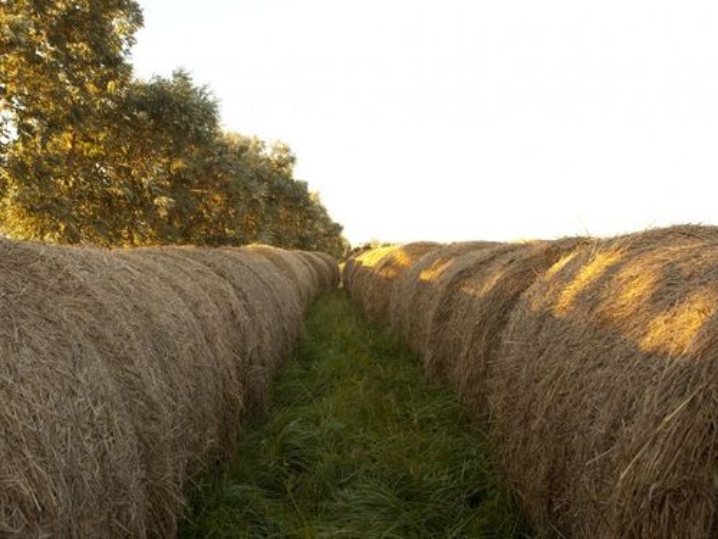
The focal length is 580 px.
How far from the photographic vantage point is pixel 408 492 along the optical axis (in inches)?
187

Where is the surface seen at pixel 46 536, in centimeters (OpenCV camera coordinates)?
(-117, 100, 216)

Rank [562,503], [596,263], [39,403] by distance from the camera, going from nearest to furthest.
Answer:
[39,403], [562,503], [596,263]

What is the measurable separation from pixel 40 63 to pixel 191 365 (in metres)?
16.2

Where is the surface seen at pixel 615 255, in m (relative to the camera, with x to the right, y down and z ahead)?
(1.77, -0.10, 4.09)

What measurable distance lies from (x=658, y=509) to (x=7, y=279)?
320 cm

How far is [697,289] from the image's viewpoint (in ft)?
9.34

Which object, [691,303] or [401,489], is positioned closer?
[691,303]

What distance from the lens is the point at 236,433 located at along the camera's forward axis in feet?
18.5

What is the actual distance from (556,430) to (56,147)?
20.6m

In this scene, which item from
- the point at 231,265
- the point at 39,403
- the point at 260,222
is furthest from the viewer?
the point at 260,222

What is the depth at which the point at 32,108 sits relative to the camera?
16.6 m

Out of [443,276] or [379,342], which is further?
[379,342]

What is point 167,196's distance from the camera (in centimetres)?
2238

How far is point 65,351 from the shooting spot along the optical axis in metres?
2.84

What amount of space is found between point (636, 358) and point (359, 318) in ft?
50.8

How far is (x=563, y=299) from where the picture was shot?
4.27 meters

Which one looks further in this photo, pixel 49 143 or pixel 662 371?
pixel 49 143

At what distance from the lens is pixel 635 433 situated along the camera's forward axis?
257 centimetres

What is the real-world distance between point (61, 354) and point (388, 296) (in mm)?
12752

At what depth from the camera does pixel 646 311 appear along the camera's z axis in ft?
10.3

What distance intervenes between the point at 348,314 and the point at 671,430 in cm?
1694

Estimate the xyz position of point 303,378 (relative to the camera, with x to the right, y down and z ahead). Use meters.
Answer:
(-0.84, 1.65, 8.81)
